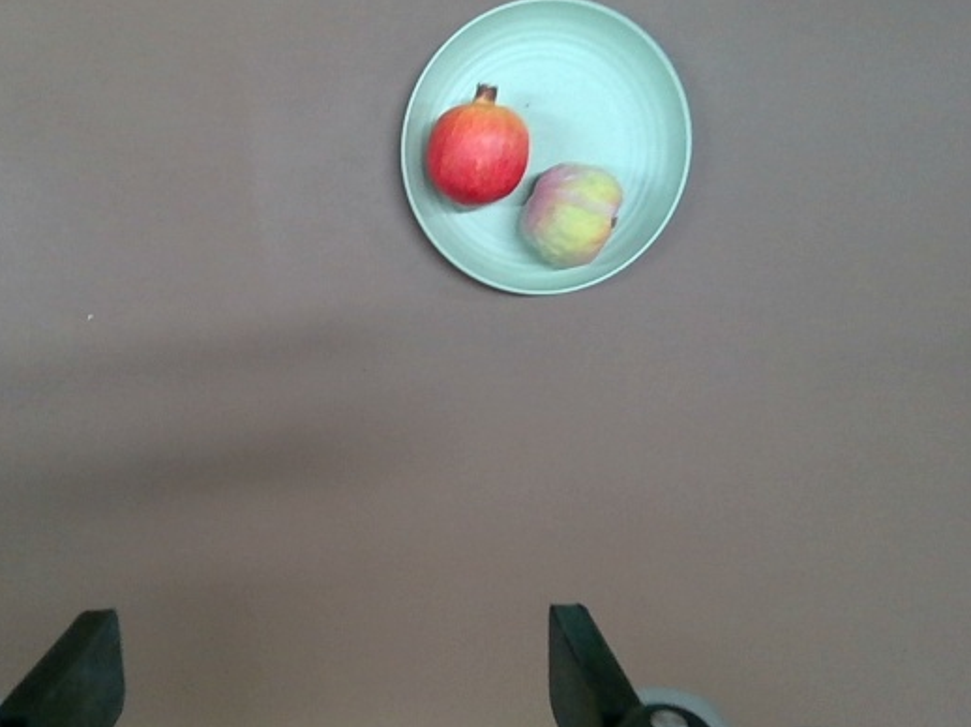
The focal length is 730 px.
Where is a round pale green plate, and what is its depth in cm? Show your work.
Pixel: (597, 94)
Endpoints: (402, 145), (690, 145)
Apparent size = 690 − 402 = 288 px
Real size ≈ 22.6 cm
Distance from the camera = focal length × real size ÷ apparent size = 730 × 22.6 ÷ 288 = 57.3 cm
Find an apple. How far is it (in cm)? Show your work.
Pixel: (568, 216)
Endpoints: (547, 260), (594, 166)
Apparent size = √((594 − 547)² + (260 − 166)²) = 105 px
Real size ≈ 7.6 cm
Distance from the camera = focal length × real size ÷ apparent size = 730 × 7.6 ÷ 105 = 52.8 cm
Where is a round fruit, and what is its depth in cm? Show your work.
Pixel: (477, 160)
Endpoints: (436, 187), (518, 118)
Apparent size = √((518 − 436)² + (187 − 118)²) = 107 px
Real size ≈ 7.6 cm
Distance from the camera = focal length × real size ÷ apparent size = 730 × 7.6 ÷ 107 = 51.9 cm
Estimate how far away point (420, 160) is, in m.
0.576
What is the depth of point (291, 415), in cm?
62.6
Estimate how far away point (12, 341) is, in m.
0.620
